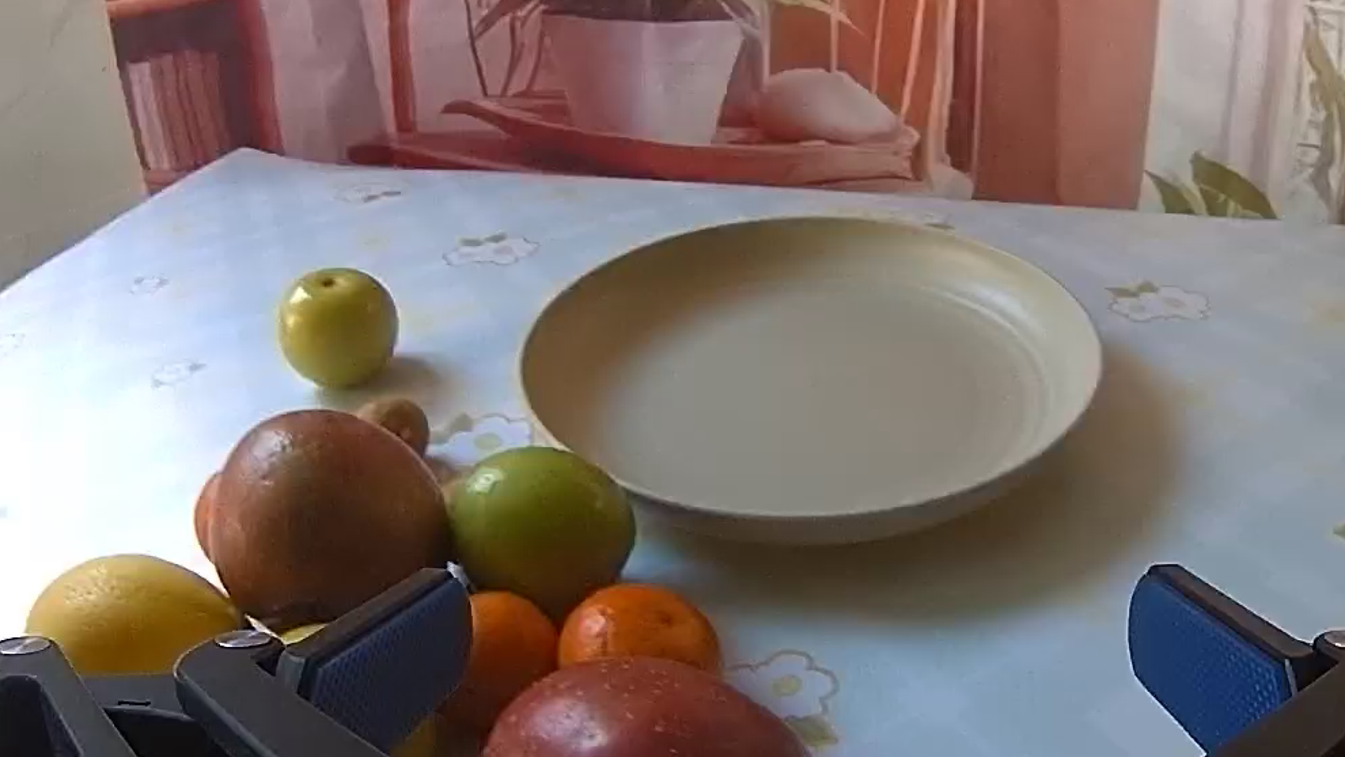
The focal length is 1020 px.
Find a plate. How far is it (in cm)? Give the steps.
Position in the image: (814, 476)
Edges: (525, 402), (1104, 359)
Apparent size = √((1104 − 525)² + (402 − 359)²) = 581 px
Actual size ≈ 18.7 cm
Distance = focal length × actual size / apparent size = 1020 × 18.7 / 581 = 32.8 cm
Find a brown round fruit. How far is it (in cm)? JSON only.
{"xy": [325, 517], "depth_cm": 22.0}
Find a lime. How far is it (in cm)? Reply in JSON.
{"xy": [542, 530], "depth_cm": 24.1}
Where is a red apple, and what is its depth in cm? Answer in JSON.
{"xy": [658, 754], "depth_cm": 15.5}
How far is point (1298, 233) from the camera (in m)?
0.480
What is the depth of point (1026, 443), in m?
0.316
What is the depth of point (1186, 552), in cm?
27.9
